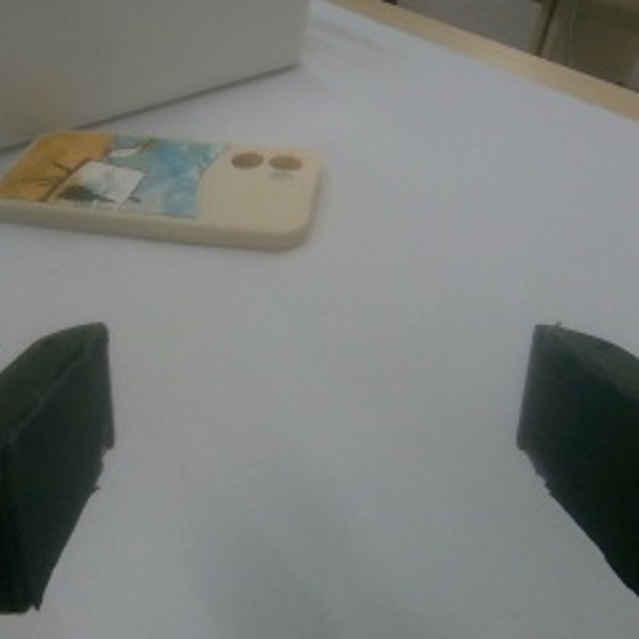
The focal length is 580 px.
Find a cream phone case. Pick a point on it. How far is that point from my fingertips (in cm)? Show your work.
Where the fingertips would meet: at (311, 352), depth ≈ 11.2 cm
Cream phone case: at (102, 182), depth ≈ 30.4 cm
Forward = object depth − fingertip depth = 30.4 − 11.2 = 19.2 cm
Right of the fingertips ≈ -9.4 cm
Down from the fingertips ≈ -7.8 cm
Distance = √(forward² + right² + down²) = √(19.2² + (-9.4)² + (-7.8)²) = 22.8 cm
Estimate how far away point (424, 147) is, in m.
0.347
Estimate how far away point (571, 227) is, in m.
0.294
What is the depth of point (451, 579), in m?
0.172
